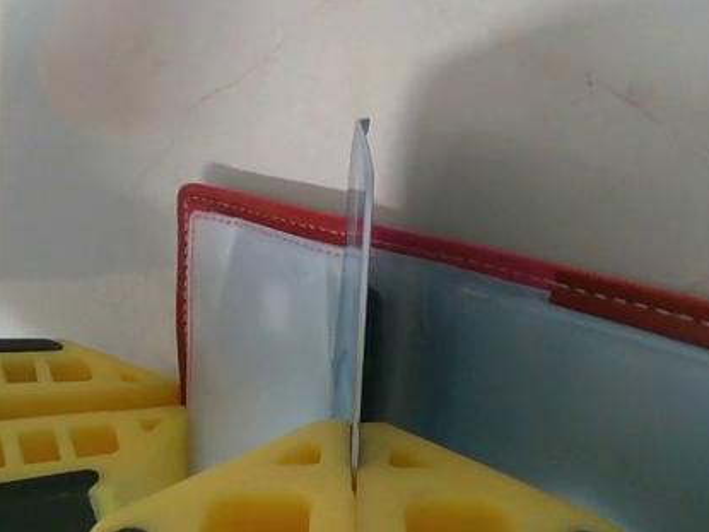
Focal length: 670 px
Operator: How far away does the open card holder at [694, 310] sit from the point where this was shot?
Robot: About 9.4 cm
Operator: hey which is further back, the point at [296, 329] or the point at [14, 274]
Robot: The point at [14, 274]
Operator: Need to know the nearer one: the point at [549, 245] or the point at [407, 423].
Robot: The point at [549, 245]
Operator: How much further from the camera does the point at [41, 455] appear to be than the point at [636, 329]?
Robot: About 4.8 cm
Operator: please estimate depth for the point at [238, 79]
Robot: About 16.3 cm
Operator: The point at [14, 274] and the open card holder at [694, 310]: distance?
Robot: About 25.6 cm
